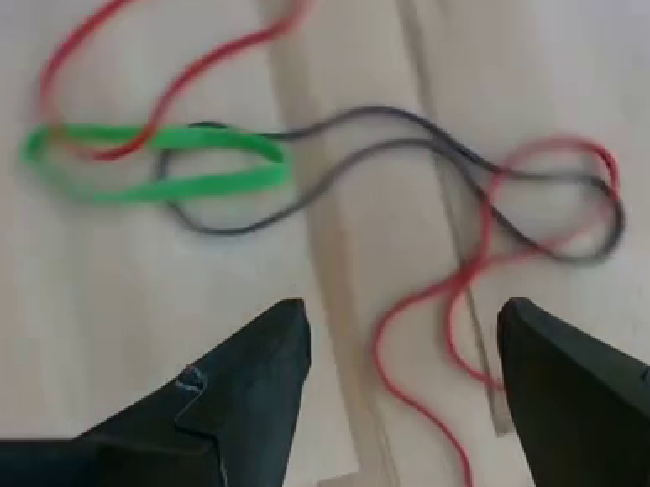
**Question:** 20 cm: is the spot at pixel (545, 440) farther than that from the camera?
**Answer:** No

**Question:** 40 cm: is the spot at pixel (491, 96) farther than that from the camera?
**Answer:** No

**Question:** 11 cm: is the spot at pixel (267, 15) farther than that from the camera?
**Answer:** Yes

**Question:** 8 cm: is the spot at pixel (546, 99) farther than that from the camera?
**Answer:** Yes

